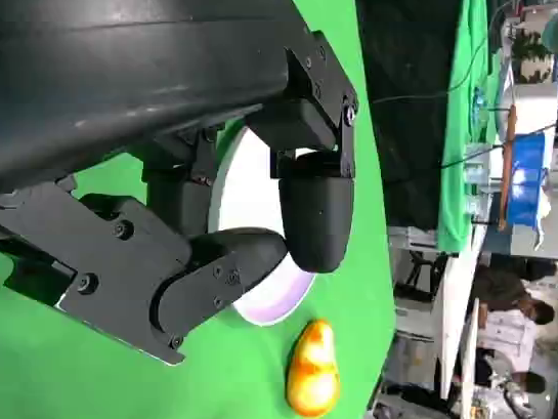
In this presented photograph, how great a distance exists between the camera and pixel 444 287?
1056 millimetres

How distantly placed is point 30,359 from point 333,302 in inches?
15.10

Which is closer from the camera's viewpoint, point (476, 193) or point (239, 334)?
point (239, 334)

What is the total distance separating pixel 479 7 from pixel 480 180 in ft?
1.302

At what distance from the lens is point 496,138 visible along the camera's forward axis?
1292mm

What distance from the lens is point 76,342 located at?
0.741ft

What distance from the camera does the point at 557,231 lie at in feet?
4.406

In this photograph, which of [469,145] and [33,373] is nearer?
[33,373]

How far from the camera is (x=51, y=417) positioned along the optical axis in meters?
0.217

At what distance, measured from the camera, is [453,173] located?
944mm

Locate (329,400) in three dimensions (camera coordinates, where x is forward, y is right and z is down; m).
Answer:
(0.432, 0.054, 0.205)

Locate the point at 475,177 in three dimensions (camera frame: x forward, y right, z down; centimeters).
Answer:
(97.3, 48.6, -7.9)

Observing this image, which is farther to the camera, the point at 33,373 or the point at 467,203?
the point at 467,203

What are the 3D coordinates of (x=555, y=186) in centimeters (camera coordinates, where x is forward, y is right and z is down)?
(141.0, 100.4, -8.2)

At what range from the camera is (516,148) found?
3.203 feet

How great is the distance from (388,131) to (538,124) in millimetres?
1226

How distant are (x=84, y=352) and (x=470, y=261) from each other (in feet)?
4.281

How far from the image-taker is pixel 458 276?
1152 millimetres

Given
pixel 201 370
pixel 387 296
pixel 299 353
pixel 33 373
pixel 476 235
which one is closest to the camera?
pixel 33 373

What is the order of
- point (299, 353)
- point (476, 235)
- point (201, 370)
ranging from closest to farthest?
point (201, 370)
point (299, 353)
point (476, 235)

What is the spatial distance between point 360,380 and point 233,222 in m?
0.448

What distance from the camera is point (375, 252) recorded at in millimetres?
673

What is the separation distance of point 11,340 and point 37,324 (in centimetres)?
1.3
